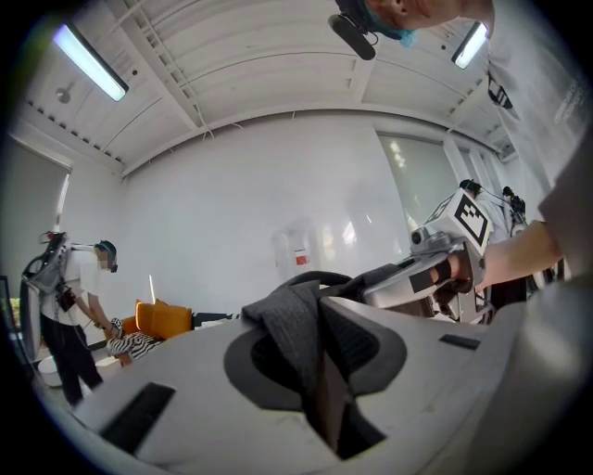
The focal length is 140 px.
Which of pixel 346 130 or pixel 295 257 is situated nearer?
pixel 295 257

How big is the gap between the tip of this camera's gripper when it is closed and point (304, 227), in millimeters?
843

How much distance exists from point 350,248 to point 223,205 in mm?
1204

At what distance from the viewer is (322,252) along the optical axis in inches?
44.48

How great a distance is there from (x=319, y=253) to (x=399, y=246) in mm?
751

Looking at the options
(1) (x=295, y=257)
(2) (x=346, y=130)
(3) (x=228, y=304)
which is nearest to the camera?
(1) (x=295, y=257)

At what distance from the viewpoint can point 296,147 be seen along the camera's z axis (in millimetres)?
1230

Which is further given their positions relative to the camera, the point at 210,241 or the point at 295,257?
the point at 210,241

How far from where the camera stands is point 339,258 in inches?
44.24

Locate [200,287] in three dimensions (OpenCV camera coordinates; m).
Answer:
(-0.974, 0.496, 1.115)

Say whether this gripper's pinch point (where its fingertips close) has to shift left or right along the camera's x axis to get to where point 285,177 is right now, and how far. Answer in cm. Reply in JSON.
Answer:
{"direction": "left", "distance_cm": 16.0}

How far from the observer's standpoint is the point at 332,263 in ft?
3.679

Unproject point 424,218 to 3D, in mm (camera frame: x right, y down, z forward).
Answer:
(1312, -180, 1218)

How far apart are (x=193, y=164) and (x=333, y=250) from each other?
1.775m

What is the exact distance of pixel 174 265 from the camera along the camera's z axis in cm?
114.2

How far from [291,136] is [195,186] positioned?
3.725ft

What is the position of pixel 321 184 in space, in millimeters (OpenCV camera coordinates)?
(170, -451, 1187)

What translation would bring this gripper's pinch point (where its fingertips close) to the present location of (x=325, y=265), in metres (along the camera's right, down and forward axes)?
(0.180, 0.197, 1.009)

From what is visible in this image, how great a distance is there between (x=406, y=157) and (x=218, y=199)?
211.2cm

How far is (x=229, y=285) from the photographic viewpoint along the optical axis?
1.112 meters

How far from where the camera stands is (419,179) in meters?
1.268

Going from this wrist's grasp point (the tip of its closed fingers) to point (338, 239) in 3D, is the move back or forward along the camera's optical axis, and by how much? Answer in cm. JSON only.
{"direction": "forward", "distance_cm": 102.9}

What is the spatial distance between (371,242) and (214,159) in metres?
1.781

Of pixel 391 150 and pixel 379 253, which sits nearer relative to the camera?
pixel 379 253

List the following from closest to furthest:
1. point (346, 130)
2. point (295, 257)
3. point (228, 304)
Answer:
point (295, 257) < point (228, 304) < point (346, 130)

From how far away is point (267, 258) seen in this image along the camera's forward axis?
3.700 feet

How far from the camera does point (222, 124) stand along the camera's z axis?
3.906ft
